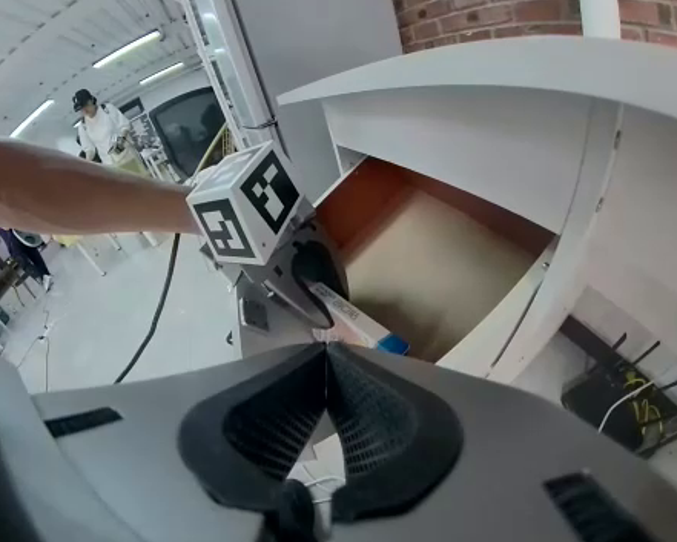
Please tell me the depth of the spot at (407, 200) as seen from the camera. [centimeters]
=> approx. 38.0 cm
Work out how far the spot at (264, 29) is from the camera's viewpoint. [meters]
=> approx. 0.380 m
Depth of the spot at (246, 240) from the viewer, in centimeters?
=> approx. 16.8 cm
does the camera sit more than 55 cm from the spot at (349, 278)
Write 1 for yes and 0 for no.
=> 0
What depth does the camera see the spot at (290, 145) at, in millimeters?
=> approx. 600 mm
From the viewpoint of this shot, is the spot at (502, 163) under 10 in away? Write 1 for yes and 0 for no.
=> 1
